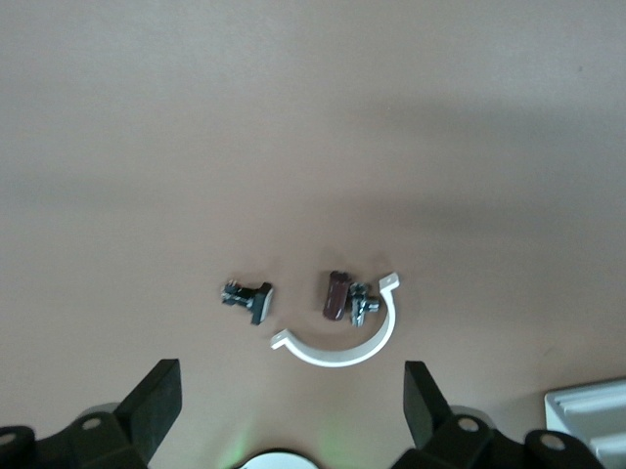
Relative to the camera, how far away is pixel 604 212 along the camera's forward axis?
46.7cm

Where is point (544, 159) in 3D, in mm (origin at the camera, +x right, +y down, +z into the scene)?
(268, -93, 441)

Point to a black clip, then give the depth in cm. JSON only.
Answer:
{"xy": [250, 296], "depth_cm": 50.6}

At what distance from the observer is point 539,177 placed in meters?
0.45

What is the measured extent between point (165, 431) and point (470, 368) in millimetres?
537

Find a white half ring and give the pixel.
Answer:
[342,359]

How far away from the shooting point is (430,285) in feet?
1.68

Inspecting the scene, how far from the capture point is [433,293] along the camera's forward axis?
1.695 ft

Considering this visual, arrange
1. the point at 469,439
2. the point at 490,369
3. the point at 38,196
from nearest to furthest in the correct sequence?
the point at 469,439 < the point at 38,196 < the point at 490,369

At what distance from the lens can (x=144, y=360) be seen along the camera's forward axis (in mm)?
570

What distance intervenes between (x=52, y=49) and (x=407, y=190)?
0.42 meters

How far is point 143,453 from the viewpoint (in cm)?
12.8

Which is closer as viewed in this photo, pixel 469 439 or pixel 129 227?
pixel 469 439

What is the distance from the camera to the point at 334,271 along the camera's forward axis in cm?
50.4

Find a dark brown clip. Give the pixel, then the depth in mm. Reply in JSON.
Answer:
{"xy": [335, 294], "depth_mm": 495}

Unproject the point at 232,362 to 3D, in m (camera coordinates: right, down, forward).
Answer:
(-0.126, 0.186, 0.569)

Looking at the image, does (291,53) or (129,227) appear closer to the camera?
(291,53)

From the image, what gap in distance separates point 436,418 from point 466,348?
19.20 inches

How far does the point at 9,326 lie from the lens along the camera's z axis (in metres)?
0.55

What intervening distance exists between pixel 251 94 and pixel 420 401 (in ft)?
1.23
